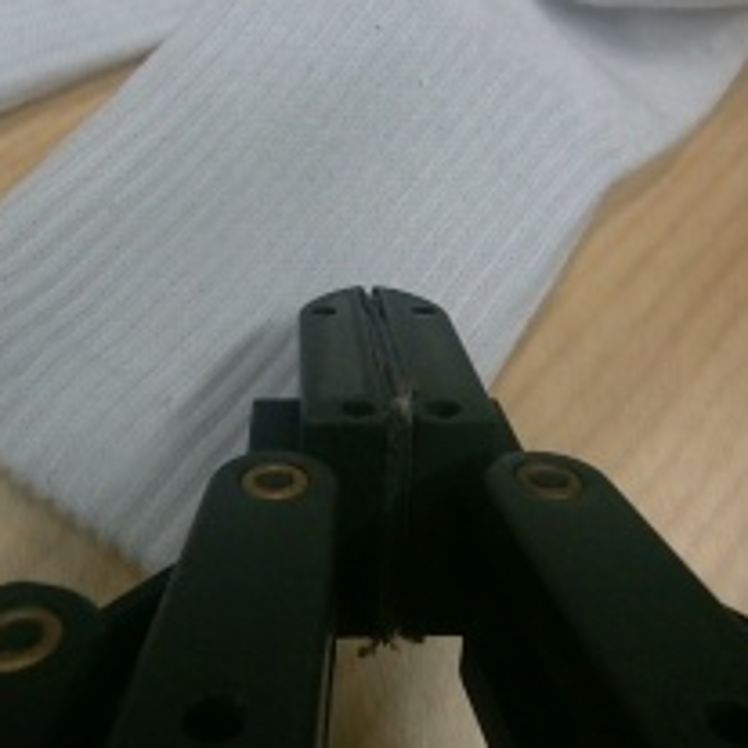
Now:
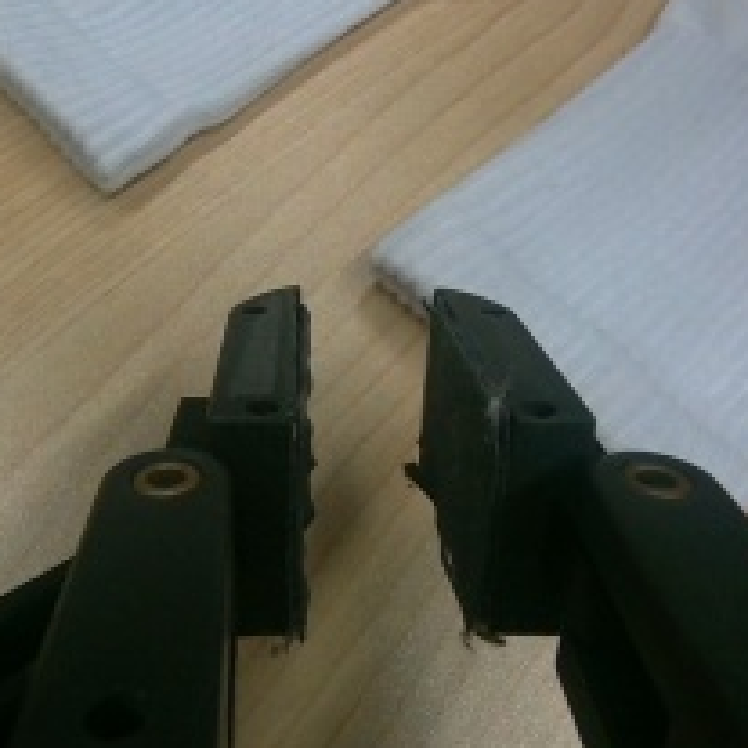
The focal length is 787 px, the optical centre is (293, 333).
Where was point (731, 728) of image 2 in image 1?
on the gripper
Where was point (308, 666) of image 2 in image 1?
out of view
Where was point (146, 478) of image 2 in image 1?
on the gripper
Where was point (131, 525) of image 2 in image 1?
on the gripper
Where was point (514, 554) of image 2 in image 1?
on the gripper
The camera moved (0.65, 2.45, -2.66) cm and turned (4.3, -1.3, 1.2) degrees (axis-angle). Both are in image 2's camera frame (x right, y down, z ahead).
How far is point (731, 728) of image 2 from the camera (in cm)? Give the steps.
Match in image 1: it moves with the camera, so can't triangulate
Estimated depth ≈ 4.7 cm
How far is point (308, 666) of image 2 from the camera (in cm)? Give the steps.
Match in image 1: out of view, so can't triangulate
Estimated depth ≈ 11.4 cm
